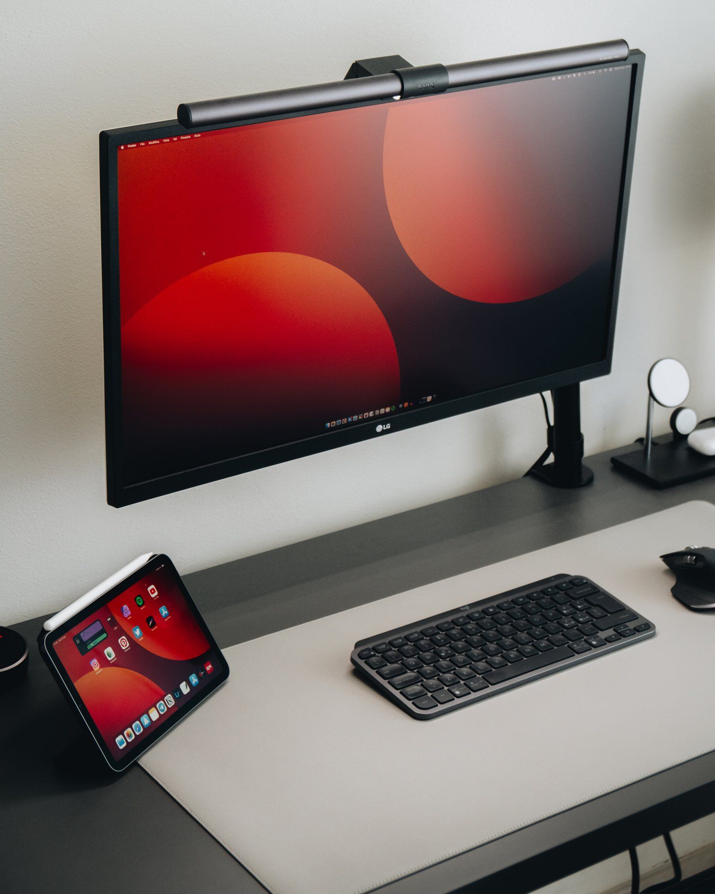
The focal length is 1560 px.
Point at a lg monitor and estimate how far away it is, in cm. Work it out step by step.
Pixel: (355, 270)
Opposite edges: (109, 359), (627, 171)
Size in pixels = sqrt((627 - 109)^2 + (359 - 171)^2) = 551 px
Actual size: about 52.2 cm
Distance from the camera = focal length * actual size / size in pixels = 1560 * 52.2 / 551 = 147.8 cm
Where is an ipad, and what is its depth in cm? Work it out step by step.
Pixel: (135, 660)
Opposite edges: (101, 750), (170, 560)
Size in pixels = sqrt((170 - 101)^2 + (750 - 560)^2) = 202 px
Actual size: about 17.9 cm
Distance from the camera = focal length * actual size / size in pixels = 1560 * 17.9 / 202 = 138.2 cm
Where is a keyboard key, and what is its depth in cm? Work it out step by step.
Pixel: (527, 665)
Opposite edges: (485, 679), (569, 650)
Size in pixels = sqrt((569 - 485)^2 + (679 - 650)^2) = 89 px
Actual size: about 8.2 cm
Distance from the camera = focal length * actual size / size in pixels = 1560 * 8.2 / 89 = 143.7 cm
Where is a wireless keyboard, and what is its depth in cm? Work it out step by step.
Pixel: (498, 643)
Opposite edges: (366, 678), (632, 609)
Size in pixels = sqrt((632 - 366)^2 + (678 - 609)^2) = 275 px
Actual size: about 25.7 cm
Distance from the camera = focal length * actual size / size in pixels = 1560 * 25.7 / 275 = 145.8 cm
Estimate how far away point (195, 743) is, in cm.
136.8
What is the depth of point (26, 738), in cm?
139.0
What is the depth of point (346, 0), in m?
1.573
